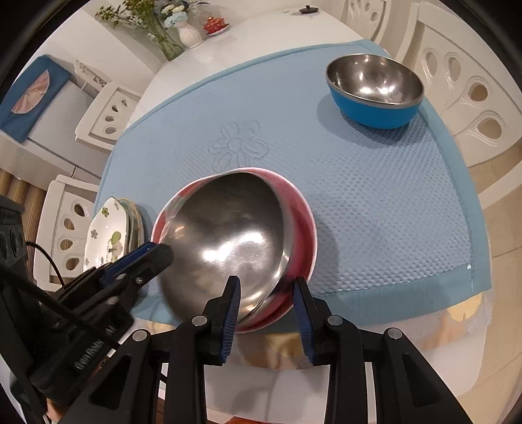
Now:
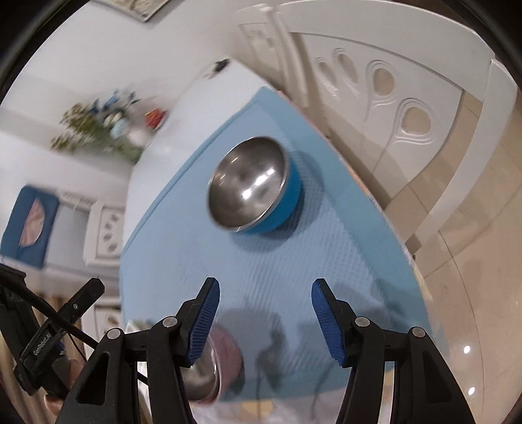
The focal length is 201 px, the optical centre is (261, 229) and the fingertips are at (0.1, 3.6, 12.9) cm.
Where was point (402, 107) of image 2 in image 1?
[484, 114]
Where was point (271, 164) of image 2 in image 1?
[395, 85]
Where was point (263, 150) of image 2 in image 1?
[395, 70]
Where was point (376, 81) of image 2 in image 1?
[473, 89]
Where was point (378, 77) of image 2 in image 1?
[476, 88]
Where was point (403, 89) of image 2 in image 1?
[491, 105]
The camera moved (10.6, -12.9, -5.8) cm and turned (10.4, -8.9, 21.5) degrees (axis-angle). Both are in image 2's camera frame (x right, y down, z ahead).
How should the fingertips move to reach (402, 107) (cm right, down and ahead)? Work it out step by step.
Match in image 1: (484, 114)
Lens distortion: too large to triangulate
Estimated depth: about 15.8 cm
Right of the camera: about 16.5 cm
Down from the camera: about -14.3 cm
From the fingertips = (right, down, depth) - fingertips = (16.5, -14.3, 15.8) - (0.1, 3.6, 12.9) = (16.4, -17.9, 2.9) cm
Between the fingers? no
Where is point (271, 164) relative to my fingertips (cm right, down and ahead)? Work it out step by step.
Match in image 1: (395, 85)
Lens distortion: too large to triangulate
Estimated depth: about 22.7 cm
Right of the camera: about 1.2 cm
Down from the camera: about -7.5 cm
From the fingertips = (right, down, depth) - fingertips = (1.2, -7.5, 22.7) - (0.1, 3.6, 12.9) = (1.1, -11.1, 9.8) cm
Between the fingers? no
